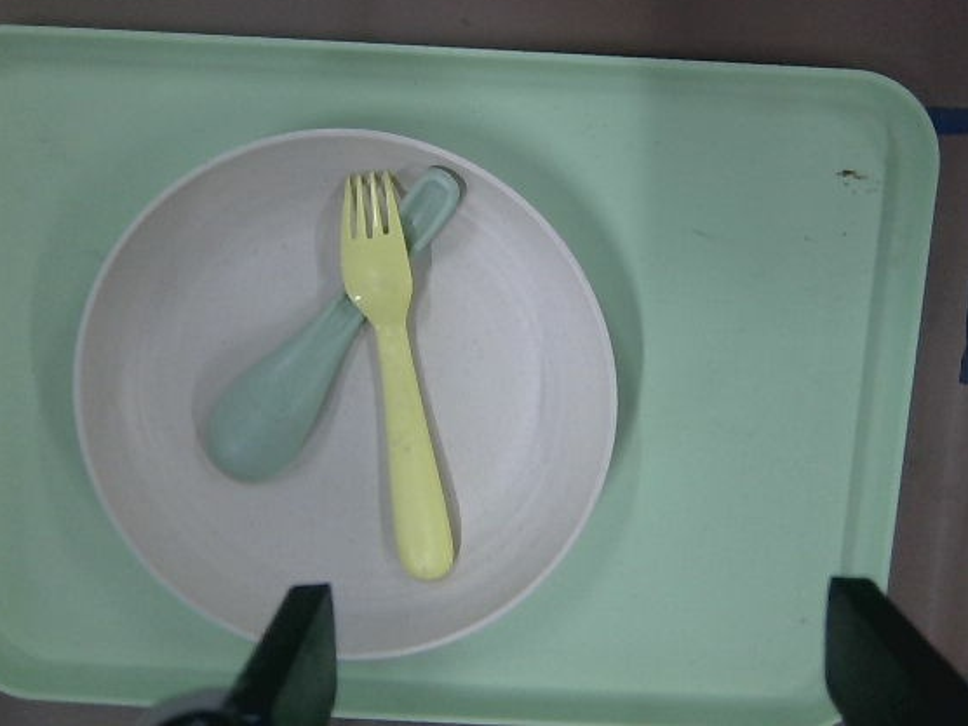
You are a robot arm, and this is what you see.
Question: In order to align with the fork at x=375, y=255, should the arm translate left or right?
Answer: left

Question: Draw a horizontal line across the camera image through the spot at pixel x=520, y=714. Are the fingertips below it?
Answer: no

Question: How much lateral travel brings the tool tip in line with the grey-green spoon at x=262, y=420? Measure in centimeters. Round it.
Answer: 11 centimeters left

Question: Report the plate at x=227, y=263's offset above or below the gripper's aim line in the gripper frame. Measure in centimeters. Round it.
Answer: 6 centimeters up

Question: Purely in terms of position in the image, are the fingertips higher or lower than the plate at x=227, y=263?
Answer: lower

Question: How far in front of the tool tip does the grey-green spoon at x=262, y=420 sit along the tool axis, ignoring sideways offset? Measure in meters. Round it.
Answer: ~0.16 meters

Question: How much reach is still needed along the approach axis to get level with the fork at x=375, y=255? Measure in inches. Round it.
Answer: ~6 inches

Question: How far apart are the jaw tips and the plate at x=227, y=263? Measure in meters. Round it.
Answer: ~0.21 meters

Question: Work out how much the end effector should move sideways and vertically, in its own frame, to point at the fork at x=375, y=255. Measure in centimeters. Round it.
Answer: 6 centimeters left, 6 centimeters up

